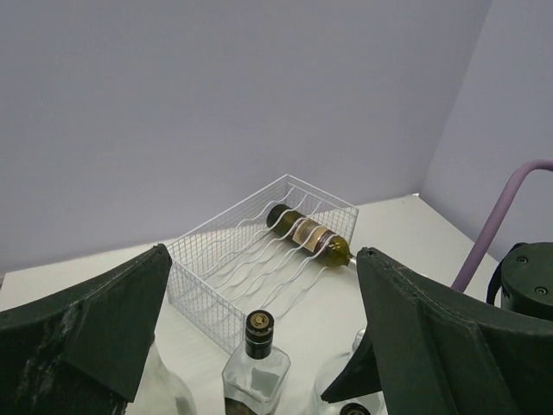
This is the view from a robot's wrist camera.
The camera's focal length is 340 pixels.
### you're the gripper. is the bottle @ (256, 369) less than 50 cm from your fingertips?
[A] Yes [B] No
[A] Yes

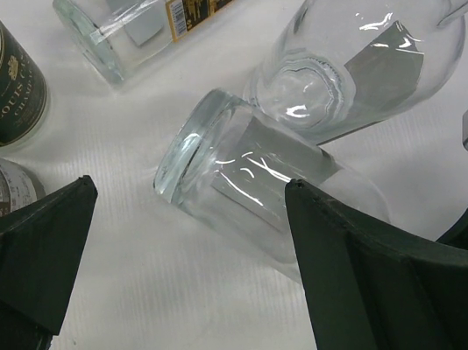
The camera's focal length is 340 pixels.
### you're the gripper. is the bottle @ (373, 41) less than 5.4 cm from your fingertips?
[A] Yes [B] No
[B] No

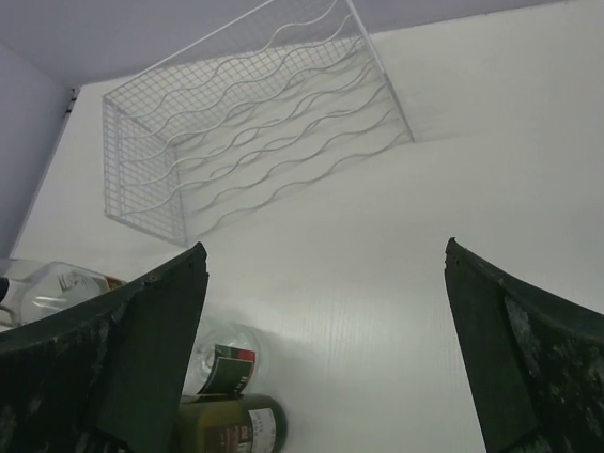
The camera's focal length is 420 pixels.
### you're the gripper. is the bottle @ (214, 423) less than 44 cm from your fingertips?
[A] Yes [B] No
[A] Yes

